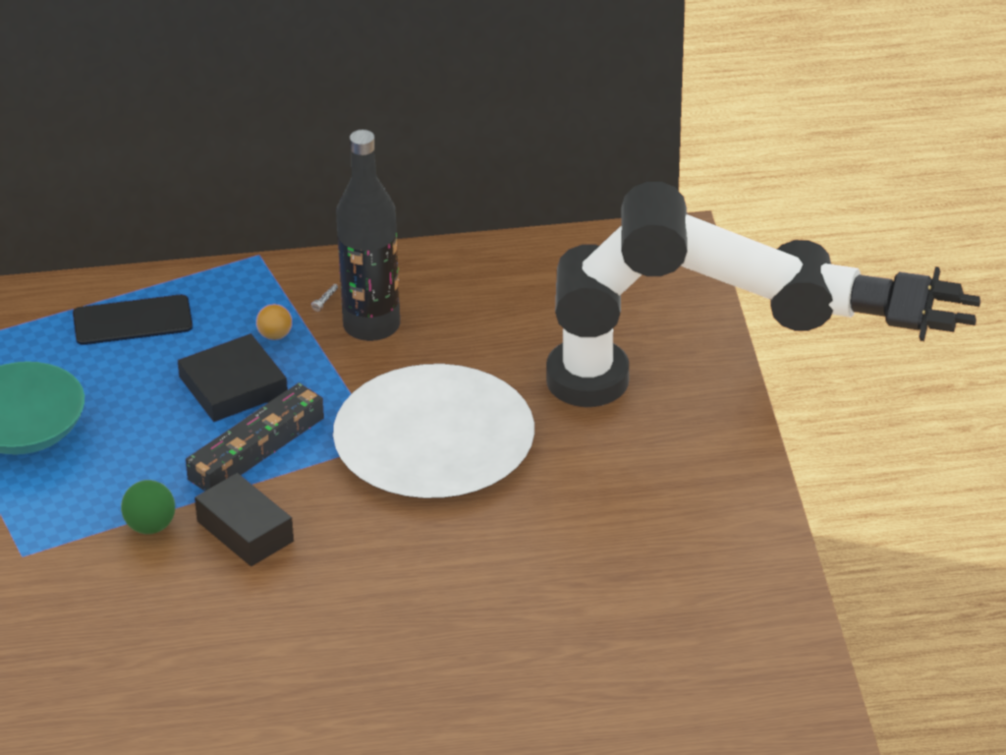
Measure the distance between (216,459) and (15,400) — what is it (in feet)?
1.01

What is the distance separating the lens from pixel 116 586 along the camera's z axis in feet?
11.89

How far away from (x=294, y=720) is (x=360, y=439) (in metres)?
0.47

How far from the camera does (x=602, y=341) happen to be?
150.48 inches

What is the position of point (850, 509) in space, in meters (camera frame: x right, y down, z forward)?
(0.566, 0.215, 4.940)

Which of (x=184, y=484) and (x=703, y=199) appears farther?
(x=703, y=199)

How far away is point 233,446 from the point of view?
3.76 meters

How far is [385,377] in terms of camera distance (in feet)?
12.74

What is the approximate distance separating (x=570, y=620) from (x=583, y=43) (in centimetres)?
105.8

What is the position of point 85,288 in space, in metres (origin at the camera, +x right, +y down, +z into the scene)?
(-0.558, -0.119, 4.057)

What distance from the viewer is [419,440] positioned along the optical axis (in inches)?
150.02

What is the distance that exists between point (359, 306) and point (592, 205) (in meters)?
0.67

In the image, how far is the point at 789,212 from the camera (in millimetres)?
5544

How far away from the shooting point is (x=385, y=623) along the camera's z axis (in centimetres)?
357.2

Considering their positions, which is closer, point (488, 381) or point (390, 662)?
point (390, 662)

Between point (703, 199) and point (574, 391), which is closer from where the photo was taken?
point (574, 391)

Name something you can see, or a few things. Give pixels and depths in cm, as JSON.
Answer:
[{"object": "bottle", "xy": [367, 249], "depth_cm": 386.8}, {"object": "box", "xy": [232, 377], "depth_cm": 386.8}]

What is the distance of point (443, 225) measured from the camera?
4.48 m
